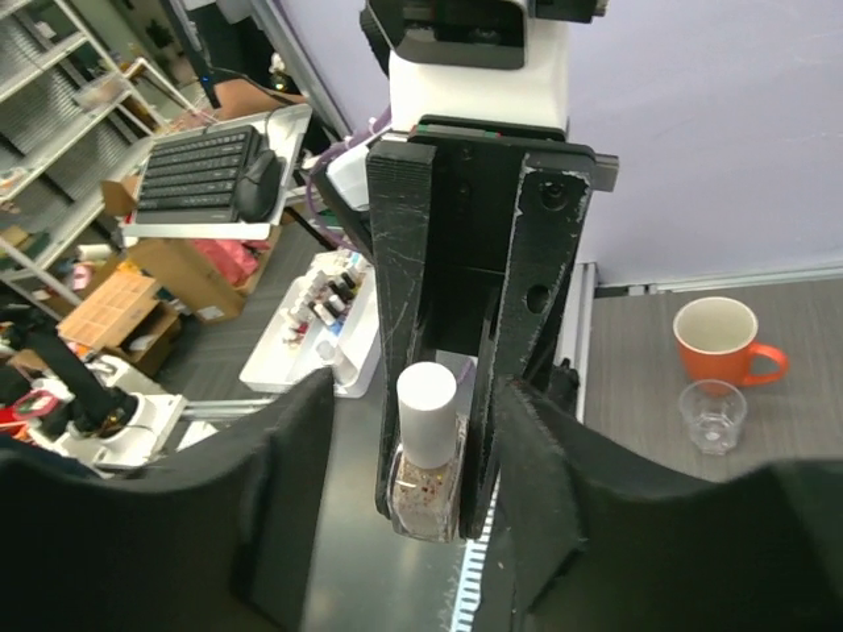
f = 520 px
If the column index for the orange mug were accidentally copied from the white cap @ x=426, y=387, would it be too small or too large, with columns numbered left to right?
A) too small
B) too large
A
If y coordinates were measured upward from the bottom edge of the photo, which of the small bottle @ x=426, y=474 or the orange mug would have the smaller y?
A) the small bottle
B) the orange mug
A
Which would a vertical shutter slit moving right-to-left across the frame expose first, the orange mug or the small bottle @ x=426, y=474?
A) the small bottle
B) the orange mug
B
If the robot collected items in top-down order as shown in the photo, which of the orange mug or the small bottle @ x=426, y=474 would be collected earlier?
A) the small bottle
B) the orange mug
B
